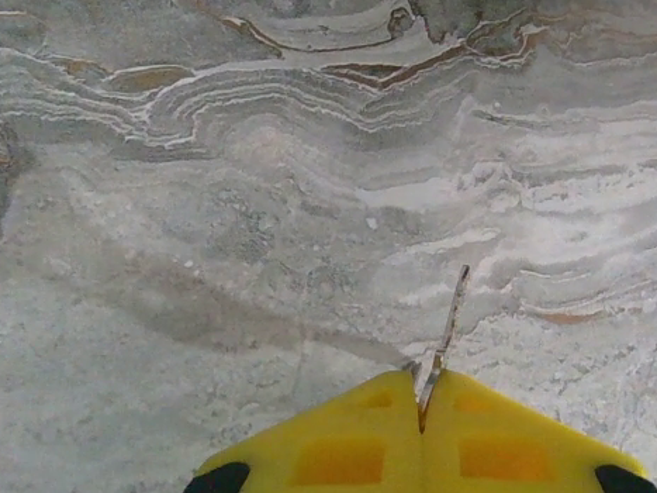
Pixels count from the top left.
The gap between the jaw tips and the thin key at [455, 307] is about 4.2 cm.
